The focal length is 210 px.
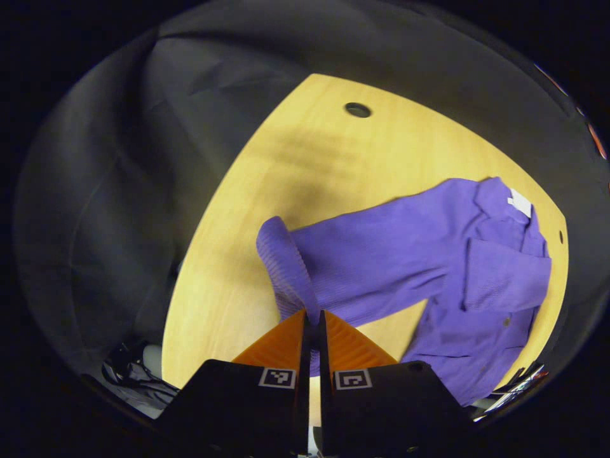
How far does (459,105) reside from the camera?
28.2 centimetres

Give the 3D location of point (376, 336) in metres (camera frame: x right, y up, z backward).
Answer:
(0.091, -0.158, -0.217)

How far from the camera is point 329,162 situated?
0.277m

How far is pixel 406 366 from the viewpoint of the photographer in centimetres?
5.9

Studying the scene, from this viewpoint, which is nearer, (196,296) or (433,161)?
(196,296)

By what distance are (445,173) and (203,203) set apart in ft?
2.950

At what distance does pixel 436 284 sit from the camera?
0.229m

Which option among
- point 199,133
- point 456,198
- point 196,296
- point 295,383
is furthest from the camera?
point 199,133

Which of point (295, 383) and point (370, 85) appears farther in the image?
point (370, 85)

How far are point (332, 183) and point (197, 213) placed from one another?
755 mm

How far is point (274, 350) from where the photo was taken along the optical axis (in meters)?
0.086

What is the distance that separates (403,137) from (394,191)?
14.2cm

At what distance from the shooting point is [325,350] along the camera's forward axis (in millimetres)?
89

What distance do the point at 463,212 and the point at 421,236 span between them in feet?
0.367

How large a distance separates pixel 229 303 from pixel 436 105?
606 millimetres

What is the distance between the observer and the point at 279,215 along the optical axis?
0.248 meters

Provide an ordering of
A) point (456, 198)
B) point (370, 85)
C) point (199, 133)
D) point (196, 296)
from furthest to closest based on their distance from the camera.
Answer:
point (199, 133) > point (370, 85) > point (456, 198) > point (196, 296)

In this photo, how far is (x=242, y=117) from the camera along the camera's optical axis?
51.3 centimetres

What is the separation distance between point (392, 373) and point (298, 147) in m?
0.308

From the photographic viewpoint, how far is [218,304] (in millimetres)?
212

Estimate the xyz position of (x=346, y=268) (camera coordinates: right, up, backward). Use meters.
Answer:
(0.048, -0.052, -0.230)

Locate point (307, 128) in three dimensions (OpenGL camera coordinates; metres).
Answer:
(0.002, 0.186, -0.295)

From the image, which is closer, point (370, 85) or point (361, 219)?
point (361, 219)
